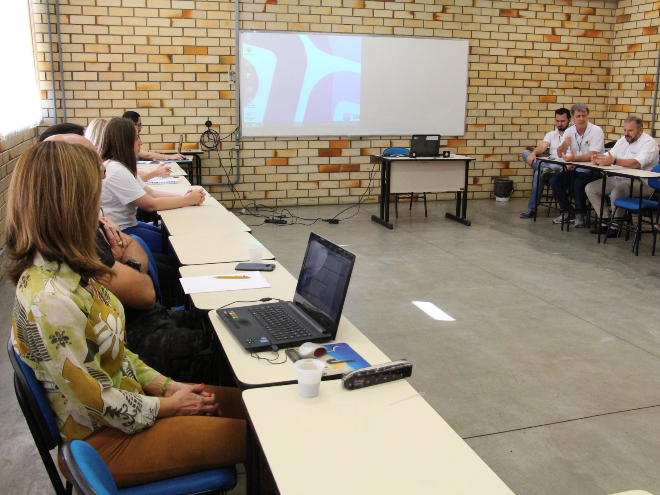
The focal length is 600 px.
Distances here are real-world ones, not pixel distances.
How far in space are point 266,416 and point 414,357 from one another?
6.61 ft

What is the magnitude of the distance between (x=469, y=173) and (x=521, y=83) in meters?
1.49

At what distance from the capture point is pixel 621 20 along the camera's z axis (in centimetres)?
876

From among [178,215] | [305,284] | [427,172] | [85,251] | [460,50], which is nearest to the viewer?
[85,251]

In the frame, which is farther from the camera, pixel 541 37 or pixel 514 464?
pixel 541 37

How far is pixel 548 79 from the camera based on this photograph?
8.73 metres

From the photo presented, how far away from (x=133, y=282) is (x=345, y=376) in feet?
3.12

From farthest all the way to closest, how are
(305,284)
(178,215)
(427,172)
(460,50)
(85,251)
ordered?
(460,50)
(427,172)
(178,215)
(305,284)
(85,251)

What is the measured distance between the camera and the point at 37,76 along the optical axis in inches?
273

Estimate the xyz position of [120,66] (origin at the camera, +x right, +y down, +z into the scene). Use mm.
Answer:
(-2511, -2167, 7223)

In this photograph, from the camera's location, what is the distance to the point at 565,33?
868cm

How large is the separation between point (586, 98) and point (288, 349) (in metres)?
8.57

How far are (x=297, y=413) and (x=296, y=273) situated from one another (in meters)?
3.37

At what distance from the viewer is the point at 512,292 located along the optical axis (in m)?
4.50

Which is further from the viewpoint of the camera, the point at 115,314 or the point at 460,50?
the point at 460,50

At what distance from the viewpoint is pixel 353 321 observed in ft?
12.7

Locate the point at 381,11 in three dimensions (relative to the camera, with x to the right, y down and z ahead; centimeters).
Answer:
(68, -311, 789)

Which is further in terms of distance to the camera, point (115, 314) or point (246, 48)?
point (246, 48)

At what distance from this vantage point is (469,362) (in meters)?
3.28

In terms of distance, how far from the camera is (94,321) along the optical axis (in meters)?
1.52

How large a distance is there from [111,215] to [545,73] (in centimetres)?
713

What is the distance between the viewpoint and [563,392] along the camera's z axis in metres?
2.94

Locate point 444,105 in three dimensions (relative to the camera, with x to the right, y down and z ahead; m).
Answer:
(1.59, -1.98, 8.35)
